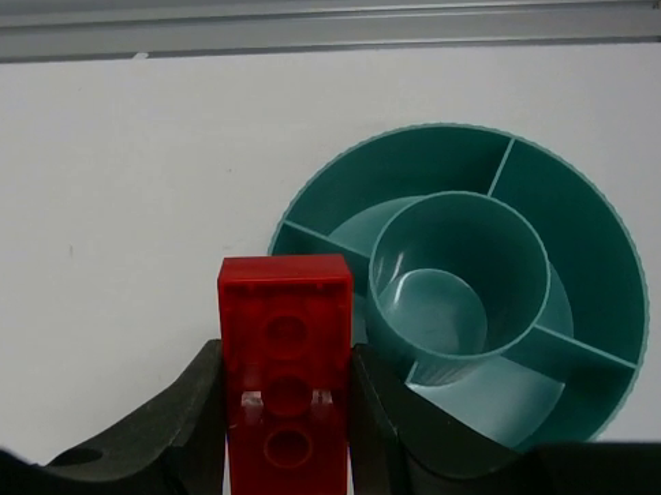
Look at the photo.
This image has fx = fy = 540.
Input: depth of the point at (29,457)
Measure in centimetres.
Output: 28.7
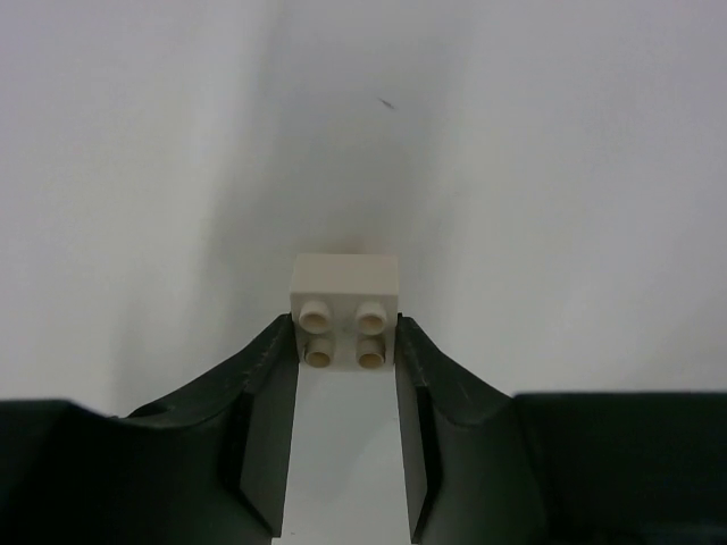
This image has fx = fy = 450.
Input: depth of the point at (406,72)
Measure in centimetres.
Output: 12.9
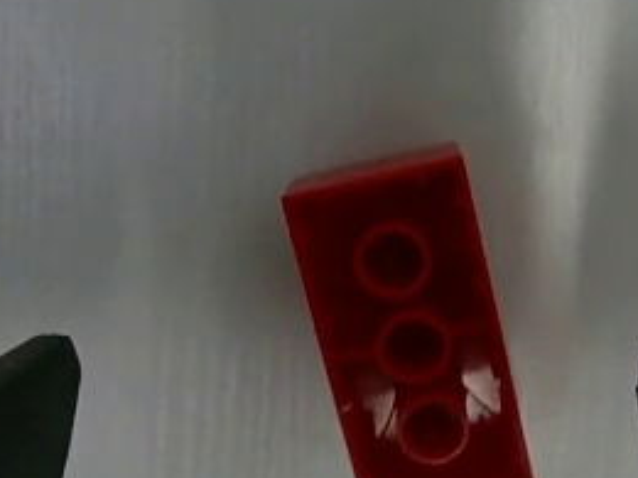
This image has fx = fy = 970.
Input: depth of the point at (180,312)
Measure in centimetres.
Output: 19.1
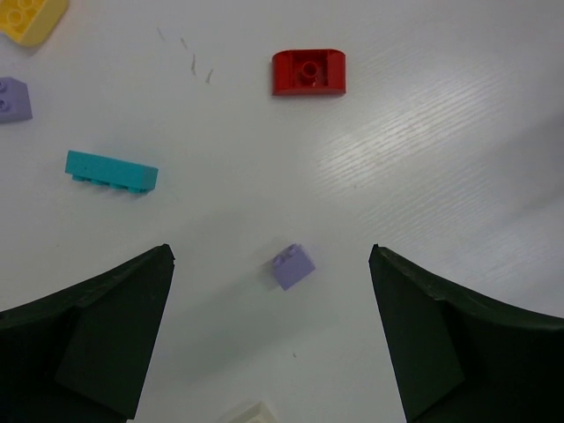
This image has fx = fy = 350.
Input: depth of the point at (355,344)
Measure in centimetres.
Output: 31.0
